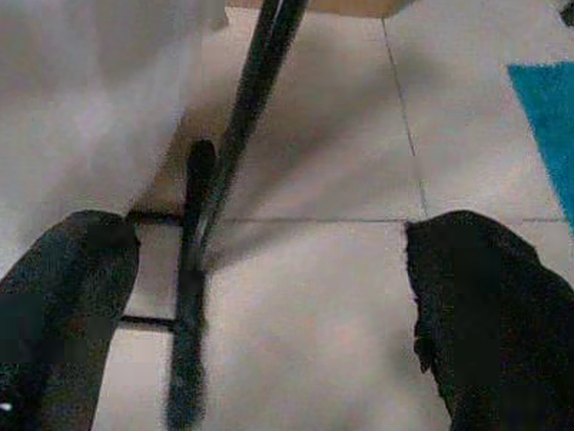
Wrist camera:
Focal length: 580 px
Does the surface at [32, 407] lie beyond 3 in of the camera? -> Nope
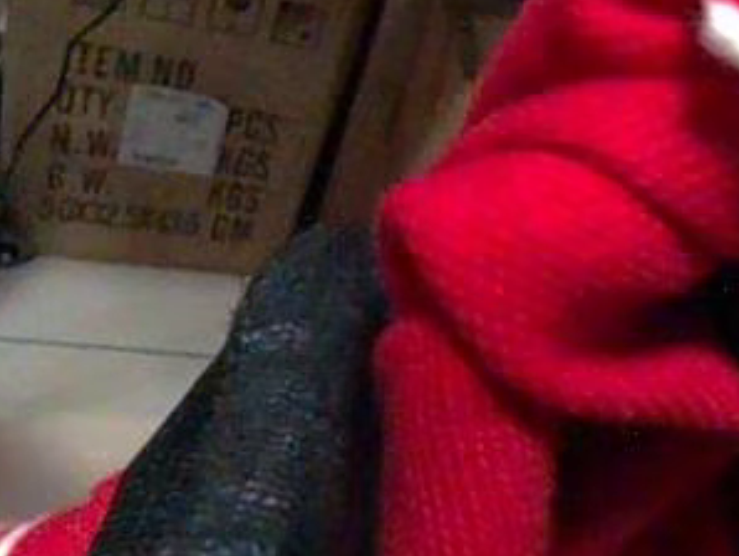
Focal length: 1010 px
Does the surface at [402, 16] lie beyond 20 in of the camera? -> Yep
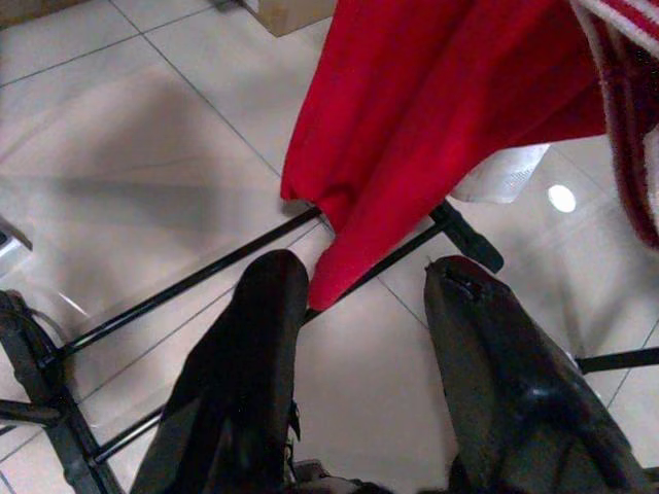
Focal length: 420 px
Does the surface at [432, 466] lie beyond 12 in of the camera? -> Yep
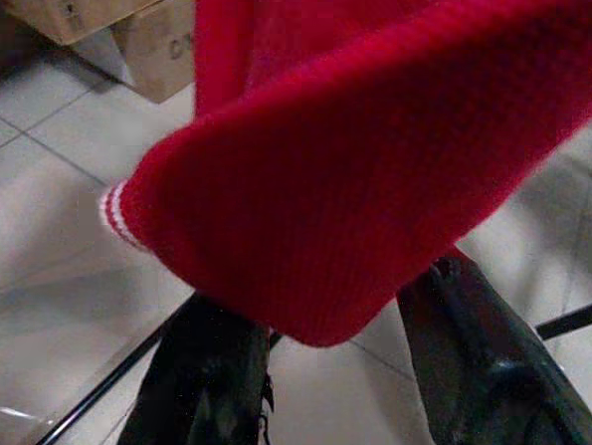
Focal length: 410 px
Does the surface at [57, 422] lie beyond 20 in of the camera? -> Yep
